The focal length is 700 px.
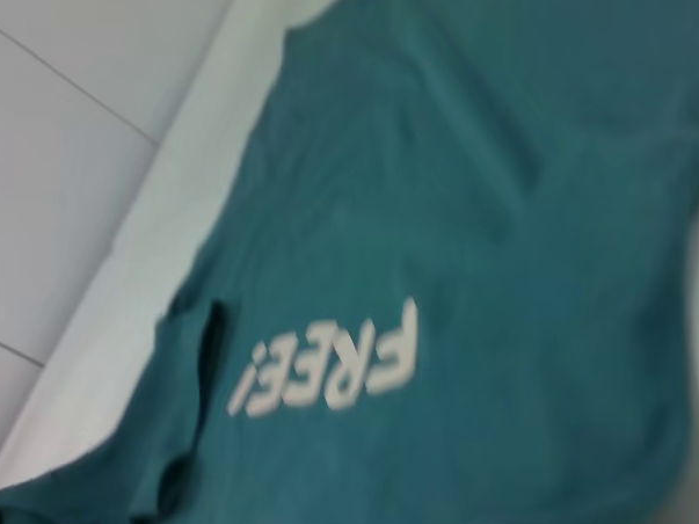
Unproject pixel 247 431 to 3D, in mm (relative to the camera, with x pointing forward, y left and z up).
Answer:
(440, 64, -106)

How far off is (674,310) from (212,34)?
1.114 metres

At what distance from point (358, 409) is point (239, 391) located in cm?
13.9

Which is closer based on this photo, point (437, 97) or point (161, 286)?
point (437, 97)

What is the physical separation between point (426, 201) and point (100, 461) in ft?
1.043

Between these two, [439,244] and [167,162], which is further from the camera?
[167,162]

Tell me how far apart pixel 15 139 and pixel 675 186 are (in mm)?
939

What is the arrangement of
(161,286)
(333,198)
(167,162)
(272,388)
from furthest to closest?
(167,162) → (161,286) → (333,198) → (272,388)

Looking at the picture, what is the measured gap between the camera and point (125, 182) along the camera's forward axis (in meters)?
1.088

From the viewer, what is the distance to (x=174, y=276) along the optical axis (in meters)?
0.731

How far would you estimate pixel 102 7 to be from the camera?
110.9 cm

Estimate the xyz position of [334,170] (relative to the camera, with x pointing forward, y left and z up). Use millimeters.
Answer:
(550, 12, 71)

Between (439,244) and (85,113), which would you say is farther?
(85,113)

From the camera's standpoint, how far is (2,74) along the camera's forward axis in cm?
99.6

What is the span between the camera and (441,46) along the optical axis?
0.509 metres

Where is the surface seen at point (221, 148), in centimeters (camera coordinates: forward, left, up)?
(84.8, 15.3, 13.6)

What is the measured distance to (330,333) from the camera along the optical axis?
1.399 feet

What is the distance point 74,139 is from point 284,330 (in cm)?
71.5

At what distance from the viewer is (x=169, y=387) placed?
1.820 ft

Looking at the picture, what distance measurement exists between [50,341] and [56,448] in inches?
11.72

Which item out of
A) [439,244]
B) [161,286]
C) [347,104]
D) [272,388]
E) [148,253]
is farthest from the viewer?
[148,253]

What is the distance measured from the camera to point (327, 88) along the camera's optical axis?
25.81 inches

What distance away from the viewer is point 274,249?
56.0 centimetres
